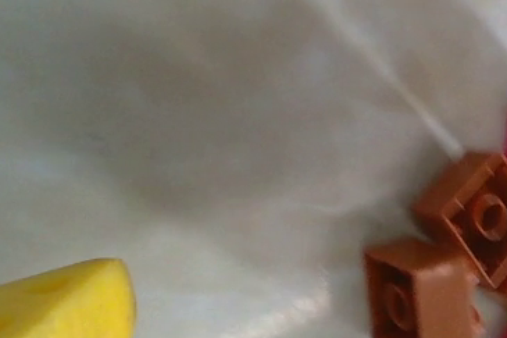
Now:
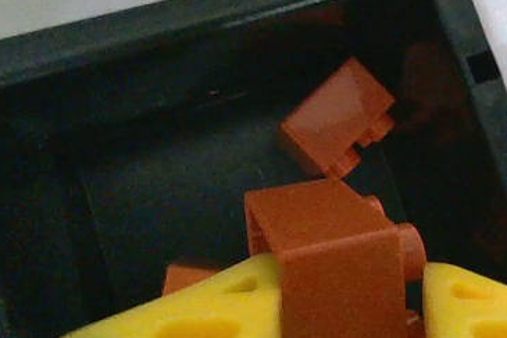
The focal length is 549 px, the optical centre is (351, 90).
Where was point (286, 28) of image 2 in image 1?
out of view
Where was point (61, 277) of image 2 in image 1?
out of view
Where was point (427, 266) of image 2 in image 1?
on the gripper
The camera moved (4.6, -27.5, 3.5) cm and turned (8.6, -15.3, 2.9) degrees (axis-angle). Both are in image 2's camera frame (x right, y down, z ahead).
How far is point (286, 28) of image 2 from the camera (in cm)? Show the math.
In image 1: out of view, so can't triangulate
Depth by eye ≈ 13.2 cm
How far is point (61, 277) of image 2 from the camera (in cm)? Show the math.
In image 1: out of view, so can't triangulate
Depth by eye ≈ 12.9 cm
